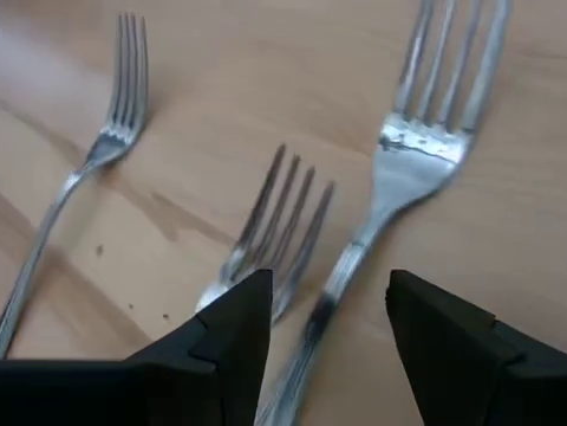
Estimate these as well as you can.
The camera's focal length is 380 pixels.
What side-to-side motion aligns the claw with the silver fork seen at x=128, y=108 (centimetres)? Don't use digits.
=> left nine centimetres
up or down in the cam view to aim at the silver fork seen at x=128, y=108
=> up
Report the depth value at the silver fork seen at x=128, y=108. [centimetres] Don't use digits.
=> nineteen centimetres
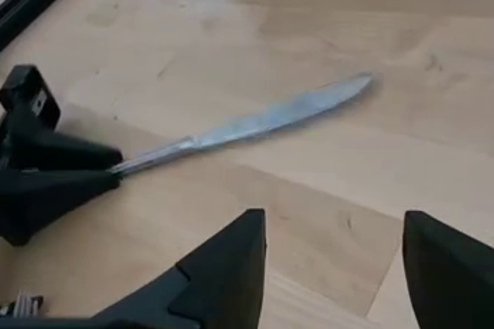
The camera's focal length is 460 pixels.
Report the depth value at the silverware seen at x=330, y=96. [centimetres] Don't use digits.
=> twenty-eight centimetres
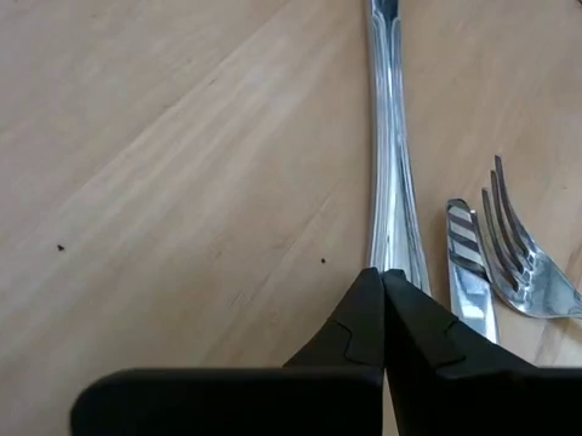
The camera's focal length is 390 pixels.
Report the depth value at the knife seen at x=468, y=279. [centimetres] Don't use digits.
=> twelve centimetres
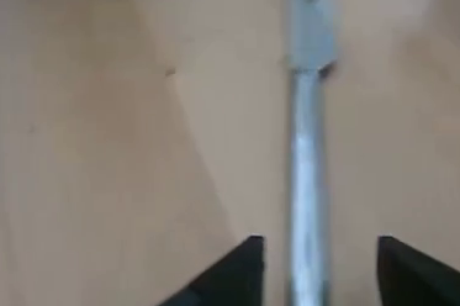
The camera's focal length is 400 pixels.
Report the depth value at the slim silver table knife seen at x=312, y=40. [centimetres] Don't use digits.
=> nineteen centimetres
